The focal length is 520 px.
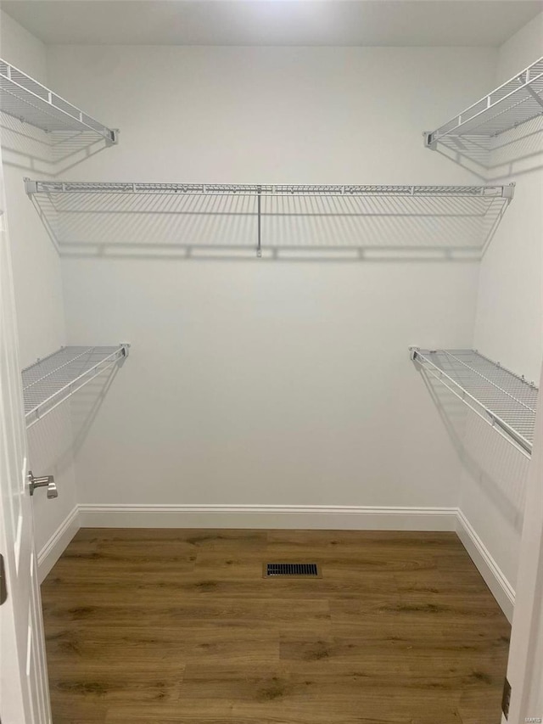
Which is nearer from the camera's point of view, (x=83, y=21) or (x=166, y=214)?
(x=83, y=21)

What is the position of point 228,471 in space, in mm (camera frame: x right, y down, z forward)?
(-241, 617, 2924)

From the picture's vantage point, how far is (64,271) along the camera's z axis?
8.78ft

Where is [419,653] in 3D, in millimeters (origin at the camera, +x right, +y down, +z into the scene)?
(600, 1182, 2102)

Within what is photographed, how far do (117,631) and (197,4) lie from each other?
256 centimetres

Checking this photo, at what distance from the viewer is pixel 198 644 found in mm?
2146

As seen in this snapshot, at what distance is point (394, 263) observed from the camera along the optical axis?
2666mm

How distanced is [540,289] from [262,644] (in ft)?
6.00

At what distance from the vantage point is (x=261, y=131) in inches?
99.5

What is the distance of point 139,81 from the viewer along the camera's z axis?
2477 mm

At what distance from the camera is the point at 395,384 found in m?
2.80

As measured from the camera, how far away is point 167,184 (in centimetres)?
250

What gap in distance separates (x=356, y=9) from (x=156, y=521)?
2.67 metres

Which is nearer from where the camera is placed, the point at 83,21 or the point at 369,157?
the point at 83,21

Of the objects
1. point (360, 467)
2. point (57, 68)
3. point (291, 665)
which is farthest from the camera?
point (360, 467)

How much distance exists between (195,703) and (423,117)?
106 inches

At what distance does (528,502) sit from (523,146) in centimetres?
189

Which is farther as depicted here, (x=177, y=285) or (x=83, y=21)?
(x=177, y=285)

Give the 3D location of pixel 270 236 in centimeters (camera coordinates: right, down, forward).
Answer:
(-1, -64, 263)

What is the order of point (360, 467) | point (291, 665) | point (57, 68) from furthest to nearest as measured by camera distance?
point (360, 467), point (57, 68), point (291, 665)

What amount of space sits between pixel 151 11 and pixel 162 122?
508 mm

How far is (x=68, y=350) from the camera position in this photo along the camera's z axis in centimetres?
272

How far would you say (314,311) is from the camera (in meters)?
2.72
